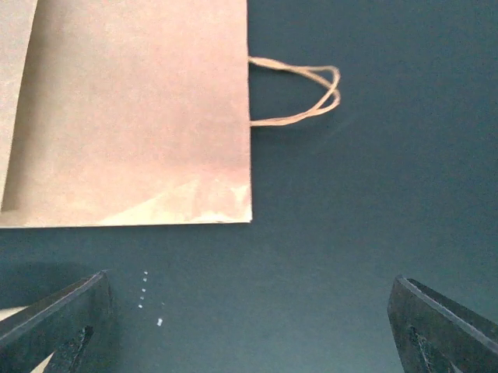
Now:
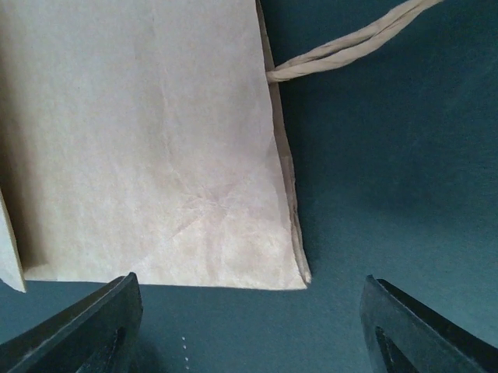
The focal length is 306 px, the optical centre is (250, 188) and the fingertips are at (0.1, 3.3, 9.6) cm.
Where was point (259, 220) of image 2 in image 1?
[234, 182]
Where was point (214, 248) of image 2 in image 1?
[201, 197]
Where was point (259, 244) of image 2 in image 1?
[231, 195]
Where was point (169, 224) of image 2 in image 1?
[169, 182]
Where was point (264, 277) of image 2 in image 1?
[230, 213]
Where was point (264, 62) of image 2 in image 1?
[249, 116]
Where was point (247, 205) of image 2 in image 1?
[228, 175]
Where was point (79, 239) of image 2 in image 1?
[73, 190]
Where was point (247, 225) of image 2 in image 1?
[226, 185]
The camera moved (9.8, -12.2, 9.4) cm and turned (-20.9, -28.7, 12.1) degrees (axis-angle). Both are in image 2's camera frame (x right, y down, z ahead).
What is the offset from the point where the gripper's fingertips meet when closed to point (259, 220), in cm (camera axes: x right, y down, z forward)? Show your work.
Same point in image 1: (234, 182)
Lens distortion: small
Corrected for the turn = (234, 182) rotated by (20.9, 28.7, -12.1) degrees = (389, 41)
Disparity in y = 41 - 220 = -179 px
Pixels from centre = 41 - 188 = -147 px
Depth = (focal length * move down - pixels from centre * move ahead) / disparity = (306 * (-12.2) - (-147) * 9.4) / (-179) = (-3733.2 - (-1381.8)) / (-179) = -2351.4 / (-179) = 13.1 cm
Right of the camera = (x - centre x) * depth / focal length = (259 - 250) * 13.1 / 306 = 0.4 cm
Down from the camera = (y - centre y) * depth / focal length = (220 - 188) * 13.1 / 306 = 1.4 cm
Offset = (right, down, depth) - fingertips = (0.4, 1.4, 13.1) - (0.1, 3.3, 9.6) = (0.3, -1.9, 3.5) cm
Between the fingers? no
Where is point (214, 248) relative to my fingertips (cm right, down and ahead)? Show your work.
Same point in image 1: (201, 197)
Lens distortion: small
Corrected for the turn = (201, 197) rotated by (20.9, 28.7, -12.1) degrees = (352, 71)
Disparity in y = 71 - 248 = -177 px
Pixels from centre = 71 - 188 = -117 px
Depth = (focal length * move down - pixels from centre * move ahead) / disparity = (306 * (-12.2) - (-117) * 9.4) / (-177) = (-3733.2 - (-1099.8)) / (-177) = -2633.4 / (-177) = 14.9 cm
Right of the camera = (x - centre x) * depth / focal length = (214 - 250) * 14.9 / 306 = -1.8 cm
Down from the camera = (y - centre y) * depth / focal length = (248 - 188) * 14.9 / 306 = 2.9 cm
Offset = (right, down, depth) - fingertips = (-1.8, 2.9, 14.9) - (0.1, 3.3, 9.6) = (-1.9, -0.4, 5.3) cm
Between the fingers? no
